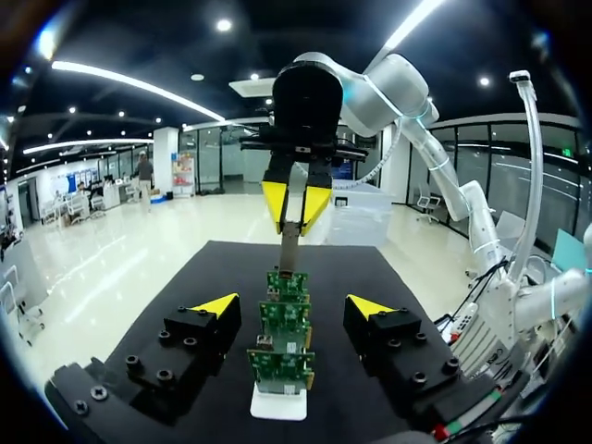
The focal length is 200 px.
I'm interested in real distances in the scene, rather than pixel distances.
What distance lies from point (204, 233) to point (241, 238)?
0.67m

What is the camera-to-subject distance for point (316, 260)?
0.66 metres

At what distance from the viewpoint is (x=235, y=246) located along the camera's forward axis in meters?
0.72

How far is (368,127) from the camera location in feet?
1.00

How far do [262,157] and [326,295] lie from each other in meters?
5.52

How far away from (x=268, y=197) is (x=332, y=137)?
0.10 meters

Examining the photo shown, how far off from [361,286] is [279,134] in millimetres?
458

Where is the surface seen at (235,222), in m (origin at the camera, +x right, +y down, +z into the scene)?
(-1.128, -0.052, 3.393)

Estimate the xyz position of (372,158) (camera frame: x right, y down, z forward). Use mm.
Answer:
(2178, -1956, 5190)

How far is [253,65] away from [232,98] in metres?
1.64

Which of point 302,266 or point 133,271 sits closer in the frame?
point 302,266

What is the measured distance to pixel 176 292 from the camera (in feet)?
1.37

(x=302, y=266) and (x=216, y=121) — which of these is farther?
(x=216, y=121)

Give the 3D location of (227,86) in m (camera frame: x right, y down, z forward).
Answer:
(-1.420, -2.781, 2.985)

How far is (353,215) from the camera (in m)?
2.44

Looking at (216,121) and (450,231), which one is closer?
(450,231)

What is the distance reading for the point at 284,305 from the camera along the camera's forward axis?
228mm

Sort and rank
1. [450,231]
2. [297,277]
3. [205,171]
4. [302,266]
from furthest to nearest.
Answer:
[205,171] > [450,231] > [302,266] > [297,277]

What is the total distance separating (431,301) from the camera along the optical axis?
1491 mm

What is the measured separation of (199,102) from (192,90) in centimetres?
76.7

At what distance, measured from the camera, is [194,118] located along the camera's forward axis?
477.7 cm

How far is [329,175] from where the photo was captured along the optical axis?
16.8cm

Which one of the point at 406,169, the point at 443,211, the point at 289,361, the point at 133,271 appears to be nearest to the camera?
the point at 289,361
